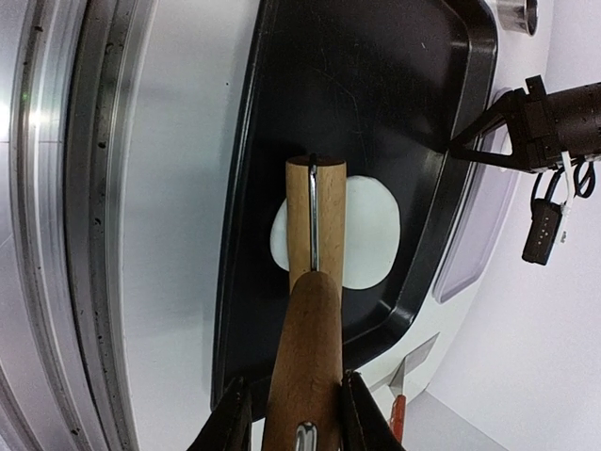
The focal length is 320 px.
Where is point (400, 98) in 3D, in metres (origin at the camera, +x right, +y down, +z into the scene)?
(0.070, -0.088, 0.206)

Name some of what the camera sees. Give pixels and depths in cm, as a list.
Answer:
- dough [368, 232]: 18.3 cm
- black tray [376, 85]: 18.5 cm
- wooden rolling pin [316, 212]: 14.6 cm

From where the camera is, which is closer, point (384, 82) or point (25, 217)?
point (25, 217)

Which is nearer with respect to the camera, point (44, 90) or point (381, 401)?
point (44, 90)

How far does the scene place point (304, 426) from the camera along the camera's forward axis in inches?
2.70

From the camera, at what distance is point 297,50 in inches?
5.58

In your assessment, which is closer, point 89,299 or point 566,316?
point 89,299

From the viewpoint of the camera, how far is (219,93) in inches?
5.08

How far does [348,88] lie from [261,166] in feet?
0.225

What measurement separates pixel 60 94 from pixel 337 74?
0.442 feet

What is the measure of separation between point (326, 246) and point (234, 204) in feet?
0.158

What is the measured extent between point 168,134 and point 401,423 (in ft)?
1.371

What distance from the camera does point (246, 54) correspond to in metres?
0.128

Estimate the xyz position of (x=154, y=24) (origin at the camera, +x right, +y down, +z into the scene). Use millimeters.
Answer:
(-55, -77, 98)

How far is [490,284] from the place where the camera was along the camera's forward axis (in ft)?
2.132

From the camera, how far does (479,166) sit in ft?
1.158

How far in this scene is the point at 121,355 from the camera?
149 mm

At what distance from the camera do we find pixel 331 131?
17.7 centimetres
